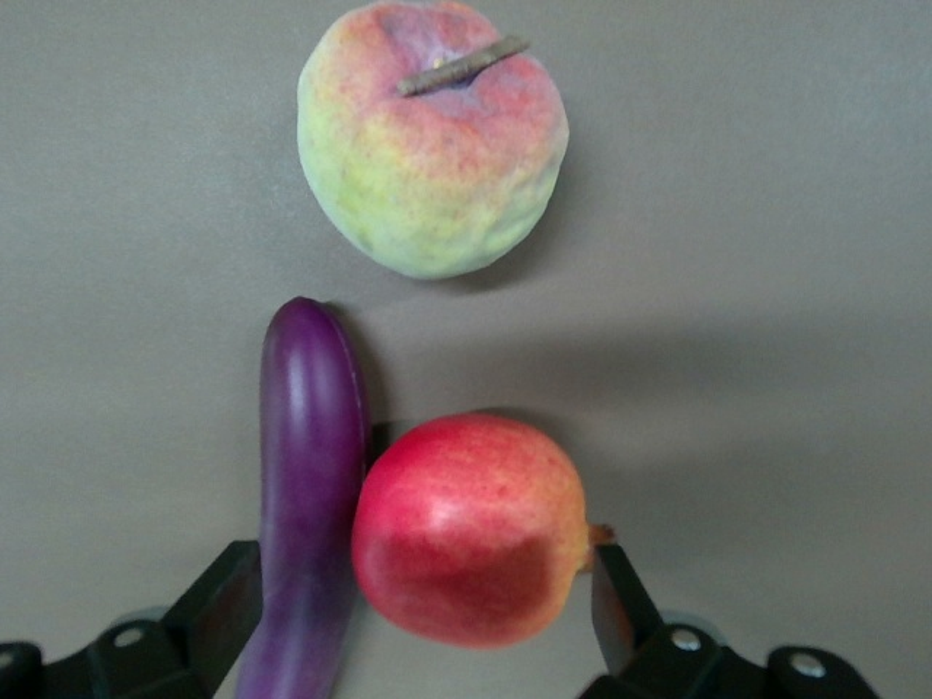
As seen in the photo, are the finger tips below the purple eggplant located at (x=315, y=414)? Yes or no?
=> yes
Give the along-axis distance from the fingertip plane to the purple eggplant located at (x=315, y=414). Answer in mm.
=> about 27 mm
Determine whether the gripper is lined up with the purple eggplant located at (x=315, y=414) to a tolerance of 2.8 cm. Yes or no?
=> no
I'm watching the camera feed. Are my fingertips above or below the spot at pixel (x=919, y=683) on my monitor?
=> above
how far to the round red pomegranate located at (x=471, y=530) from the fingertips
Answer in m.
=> about 0.015 m
